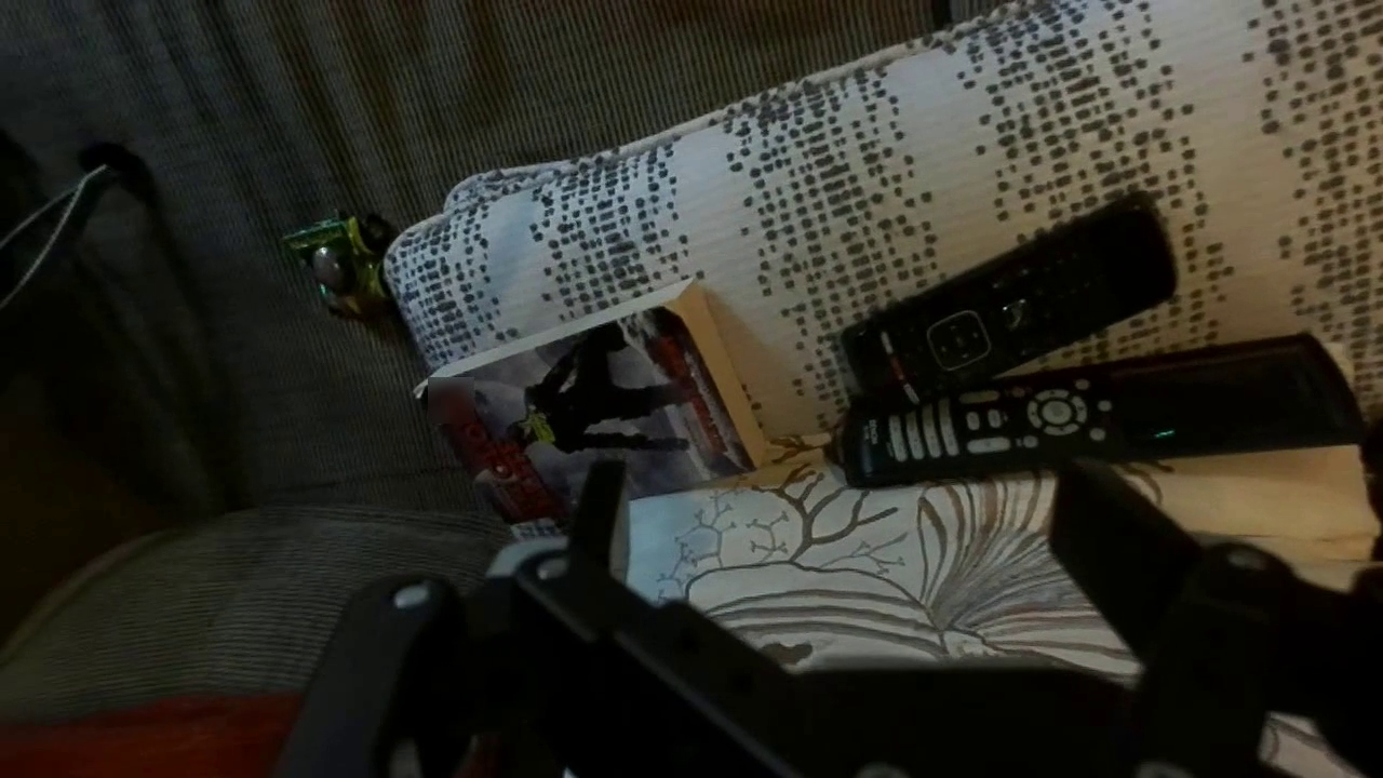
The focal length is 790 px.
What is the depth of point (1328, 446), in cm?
35.7
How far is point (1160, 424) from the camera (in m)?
0.378
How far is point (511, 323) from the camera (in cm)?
46.3
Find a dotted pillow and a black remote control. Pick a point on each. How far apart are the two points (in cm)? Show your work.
Dotted pillow: at (867, 179), depth: about 39.4 cm
Black remote control: at (1077, 279), depth: about 37.4 cm
Offset across the image: about 10.8 cm
Depth offset = 39.4 - 37.4 = 2.0 cm
Total distance = sqrt(offset across the image^2 + depth offset^2) = sqrt(10.8^2 + 2.0^2) = 11.0 cm
